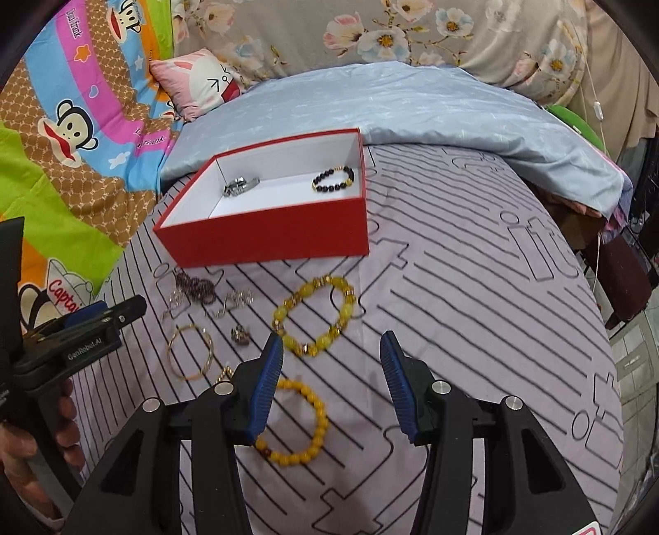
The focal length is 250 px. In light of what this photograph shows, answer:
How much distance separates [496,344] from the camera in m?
0.168

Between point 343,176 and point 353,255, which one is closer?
point 353,255

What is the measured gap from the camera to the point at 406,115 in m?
0.409

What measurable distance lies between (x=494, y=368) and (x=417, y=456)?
0.087 metres

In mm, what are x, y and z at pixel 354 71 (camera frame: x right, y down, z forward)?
(97, -847, 796)

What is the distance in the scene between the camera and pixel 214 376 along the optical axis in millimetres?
192

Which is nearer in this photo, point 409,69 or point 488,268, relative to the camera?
point 488,268

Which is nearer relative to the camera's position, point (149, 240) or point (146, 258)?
point (146, 258)

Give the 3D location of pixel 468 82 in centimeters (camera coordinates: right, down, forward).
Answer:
(55.1, -78.2, 68.8)

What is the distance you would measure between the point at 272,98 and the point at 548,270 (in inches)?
33.89

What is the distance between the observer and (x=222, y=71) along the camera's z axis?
2.473 feet

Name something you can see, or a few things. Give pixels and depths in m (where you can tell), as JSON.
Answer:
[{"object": "floral cover", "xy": [370, 37]}, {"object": "thin gold bangle", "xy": [190, 351]}, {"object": "amber bead bracelet", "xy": [307, 426]}, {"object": "silver watch", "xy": [241, 185], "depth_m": 0.362}, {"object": "yellow crystal bracelet", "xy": [314, 315]}, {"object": "dark bead string", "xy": [196, 284]}]

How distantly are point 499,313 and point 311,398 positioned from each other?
6.61 inches

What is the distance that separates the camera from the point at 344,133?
312 millimetres

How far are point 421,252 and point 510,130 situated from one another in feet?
1.382

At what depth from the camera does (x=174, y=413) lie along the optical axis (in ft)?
0.215

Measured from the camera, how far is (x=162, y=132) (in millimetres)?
528

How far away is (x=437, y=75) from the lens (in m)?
0.719
